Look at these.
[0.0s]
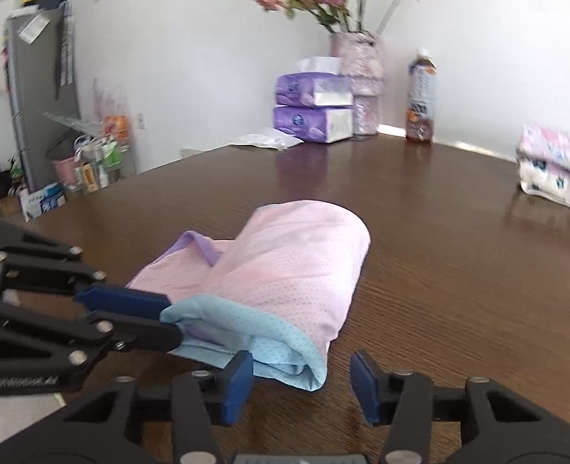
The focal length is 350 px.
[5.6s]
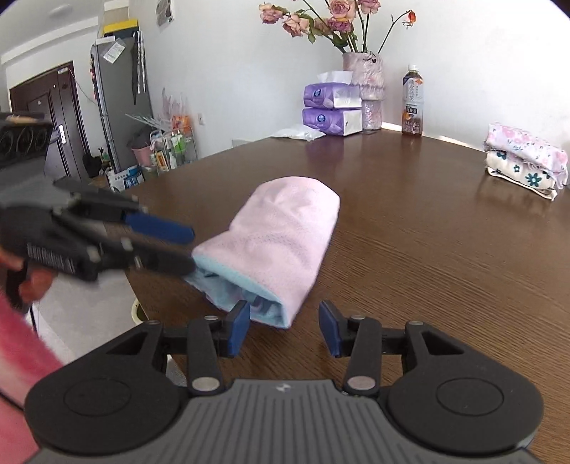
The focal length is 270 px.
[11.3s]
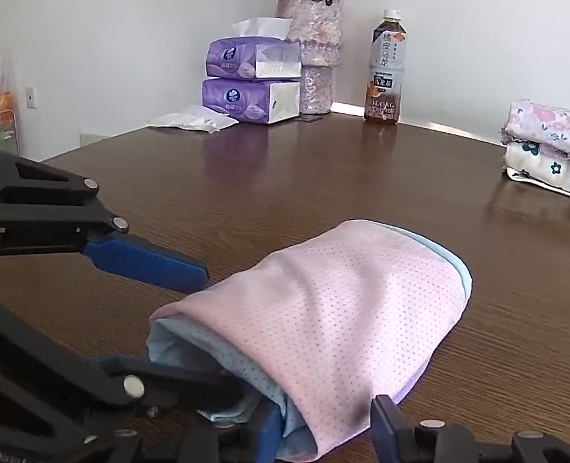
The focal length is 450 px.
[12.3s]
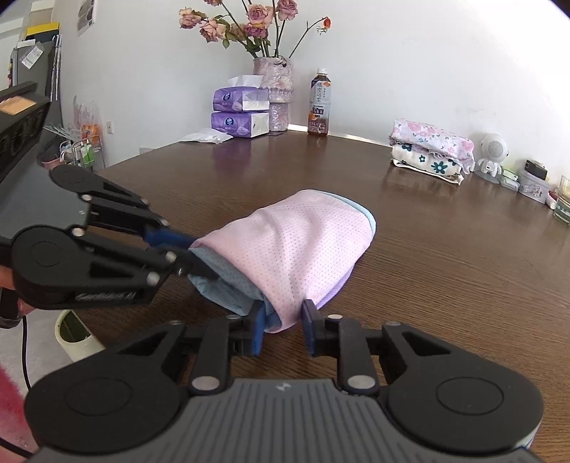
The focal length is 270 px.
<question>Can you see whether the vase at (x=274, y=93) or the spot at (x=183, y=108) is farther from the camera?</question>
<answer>spot at (x=183, y=108)</answer>
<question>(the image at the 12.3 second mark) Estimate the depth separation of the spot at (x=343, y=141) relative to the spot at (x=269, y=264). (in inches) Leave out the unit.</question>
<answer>21.6</answer>
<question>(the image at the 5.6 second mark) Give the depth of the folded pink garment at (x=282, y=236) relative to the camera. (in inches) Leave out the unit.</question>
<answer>7.8</answer>
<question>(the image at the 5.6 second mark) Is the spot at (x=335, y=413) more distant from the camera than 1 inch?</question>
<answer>Yes</answer>
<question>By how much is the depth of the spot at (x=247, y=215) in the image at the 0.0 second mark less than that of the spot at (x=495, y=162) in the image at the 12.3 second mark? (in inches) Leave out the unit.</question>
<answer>6.3</answer>
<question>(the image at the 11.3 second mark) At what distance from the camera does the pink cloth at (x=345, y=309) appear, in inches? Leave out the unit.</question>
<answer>6.5</answer>
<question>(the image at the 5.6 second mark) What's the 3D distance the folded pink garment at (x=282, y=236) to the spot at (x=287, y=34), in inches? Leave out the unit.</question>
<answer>41.5</answer>
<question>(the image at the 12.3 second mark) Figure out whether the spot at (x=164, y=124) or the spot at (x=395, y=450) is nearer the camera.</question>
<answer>spot at (x=395, y=450)</answer>
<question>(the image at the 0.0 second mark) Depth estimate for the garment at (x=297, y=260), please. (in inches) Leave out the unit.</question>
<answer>8.1</answer>
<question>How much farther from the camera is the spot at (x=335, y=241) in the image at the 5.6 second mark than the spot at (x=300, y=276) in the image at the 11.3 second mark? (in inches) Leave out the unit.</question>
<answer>3.3</answer>
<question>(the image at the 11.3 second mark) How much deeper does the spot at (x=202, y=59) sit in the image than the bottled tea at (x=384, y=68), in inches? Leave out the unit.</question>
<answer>11.8</answer>
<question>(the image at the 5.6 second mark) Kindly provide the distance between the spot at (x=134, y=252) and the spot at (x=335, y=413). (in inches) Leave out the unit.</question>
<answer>5.8</answer>
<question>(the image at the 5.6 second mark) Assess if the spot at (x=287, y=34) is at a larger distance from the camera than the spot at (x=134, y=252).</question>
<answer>Yes</answer>
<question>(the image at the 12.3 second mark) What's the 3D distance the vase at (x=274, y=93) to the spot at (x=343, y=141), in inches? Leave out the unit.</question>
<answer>9.8</answer>
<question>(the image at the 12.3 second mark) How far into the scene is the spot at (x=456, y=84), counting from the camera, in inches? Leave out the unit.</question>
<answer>21.2</answer>
